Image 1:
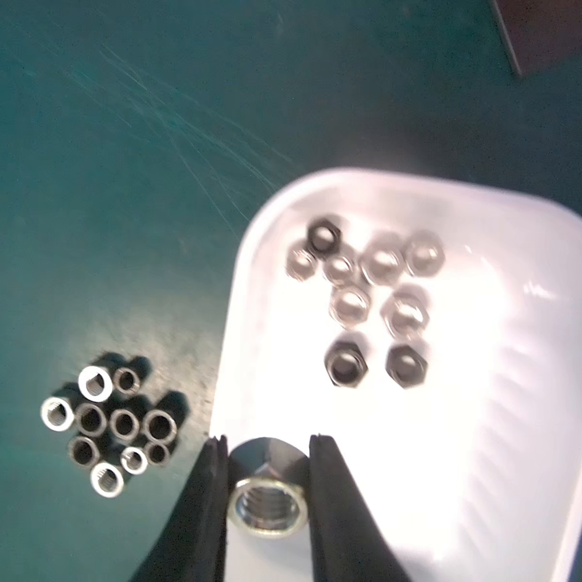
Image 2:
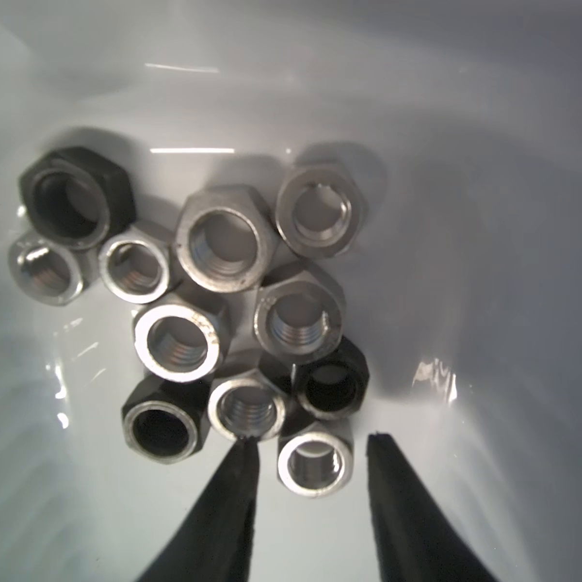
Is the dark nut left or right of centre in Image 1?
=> right
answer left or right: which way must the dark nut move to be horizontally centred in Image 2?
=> right
